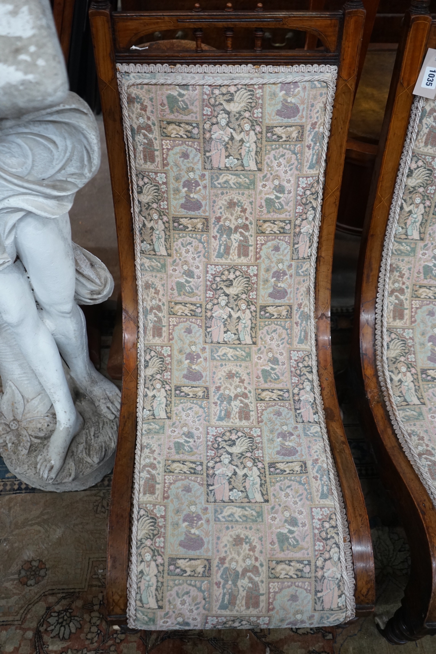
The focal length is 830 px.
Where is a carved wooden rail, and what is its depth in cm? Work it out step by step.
Position in the image: (228, 24)
Endpoints: (114, 30), (340, 30)
Apparent size = 340 - 114 = 226 px
Real size ~ 43.0 cm
Distance from the camera = focal length * real size / apparent size = 830 * 43.0 / 226 = 157.9 cm
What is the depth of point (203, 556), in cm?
159.8
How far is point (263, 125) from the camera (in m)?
1.669
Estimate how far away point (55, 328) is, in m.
1.793
